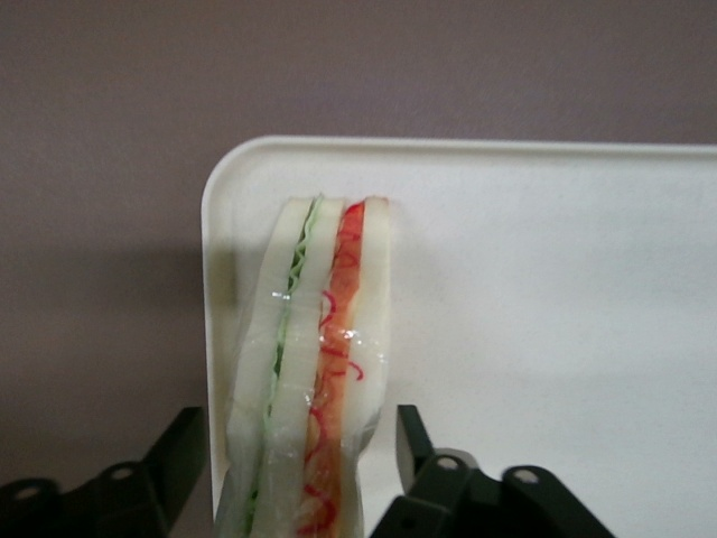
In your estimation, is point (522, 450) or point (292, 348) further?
point (522, 450)

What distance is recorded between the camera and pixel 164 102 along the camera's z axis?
202mm

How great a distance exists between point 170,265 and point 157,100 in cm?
7.7

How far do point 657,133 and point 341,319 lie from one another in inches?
6.88

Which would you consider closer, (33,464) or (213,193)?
(213,193)

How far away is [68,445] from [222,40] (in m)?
0.217

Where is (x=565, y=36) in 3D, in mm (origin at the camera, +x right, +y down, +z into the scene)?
(93, -109, 198)

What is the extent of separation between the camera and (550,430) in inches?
8.81

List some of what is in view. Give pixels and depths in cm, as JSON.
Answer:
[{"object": "tray", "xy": [538, 293], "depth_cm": 21.4}, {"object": "sandwich", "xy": [319, 359], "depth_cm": 14.9}]

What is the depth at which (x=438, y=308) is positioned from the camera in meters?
0.215

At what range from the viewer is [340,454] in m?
0.137

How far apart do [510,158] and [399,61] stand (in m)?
0.069

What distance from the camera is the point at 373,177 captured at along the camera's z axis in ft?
0.673

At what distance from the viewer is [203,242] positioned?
0.669 feet

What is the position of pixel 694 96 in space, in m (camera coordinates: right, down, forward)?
(0.155, -0.083, 0.202)

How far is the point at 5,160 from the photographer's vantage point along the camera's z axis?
20.5cm

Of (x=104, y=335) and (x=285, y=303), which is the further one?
(x=104, y=335)

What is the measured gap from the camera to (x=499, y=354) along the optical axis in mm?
218
